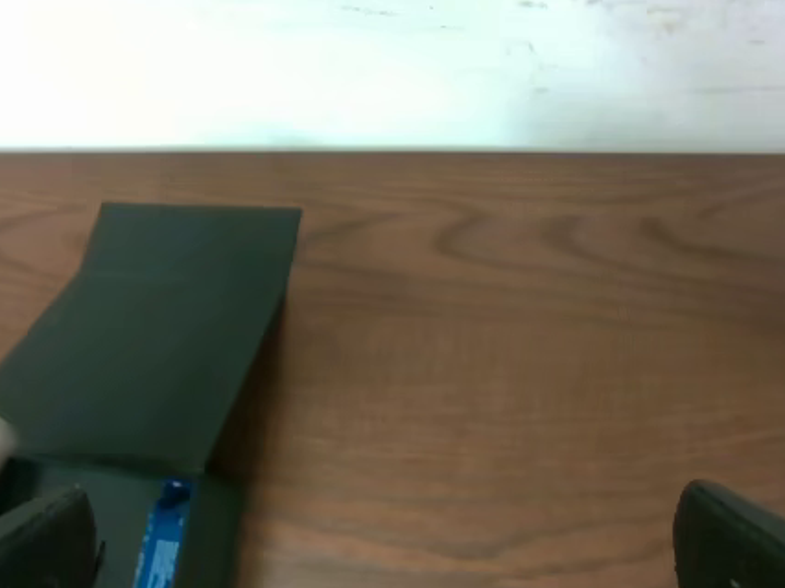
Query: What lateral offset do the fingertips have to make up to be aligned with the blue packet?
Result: left: 0.143 metres
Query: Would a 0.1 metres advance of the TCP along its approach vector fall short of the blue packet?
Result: yes
